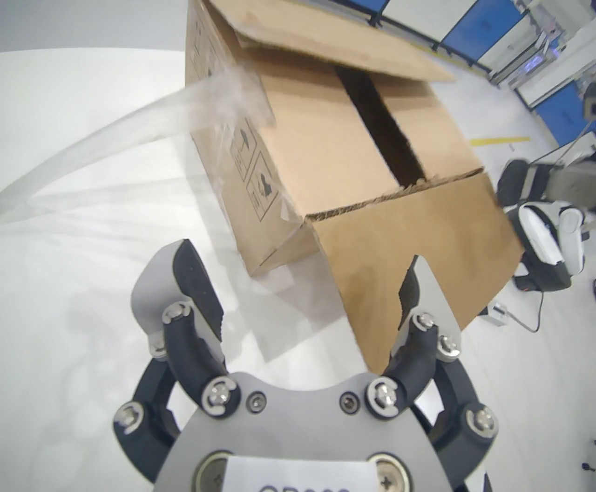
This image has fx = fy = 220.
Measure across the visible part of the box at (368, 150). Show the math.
Physical span: about 30.9 cm
Edges: (224, 211), (449, 117)
Apparent span = sqrt((449 - 224)^2 + (211 - 117)^2) = 244 px
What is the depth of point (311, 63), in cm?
18.5
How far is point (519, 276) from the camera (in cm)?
172.2
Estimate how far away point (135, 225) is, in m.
0.237
